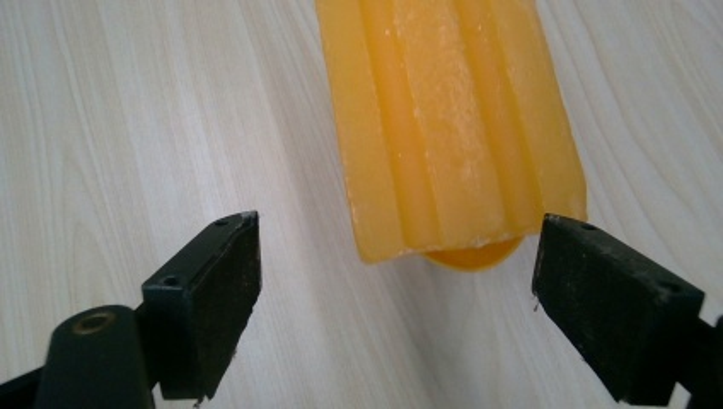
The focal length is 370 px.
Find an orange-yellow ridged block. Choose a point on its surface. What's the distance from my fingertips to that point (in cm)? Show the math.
Where the fingertips would meet: at (389, 232), depth ≈ 11.2 cm
Orange-yellow ridged block: at (461, 159), depth ≈ 10.8 cm
Ahead = object depth - fingertip depth = 10.8 - 11.2 = -0.4 cm
Right of the fingertips ≈ 2.1 cm
Down from the fingertips ≈ -2.2 cm
Distance = √(ahead² + right² + down²) = √((-0.4)² + 2.1² + (-2.2)²) = 3.1 cm
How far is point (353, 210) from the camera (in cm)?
10.7
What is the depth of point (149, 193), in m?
0.201
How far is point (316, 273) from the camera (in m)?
0.191
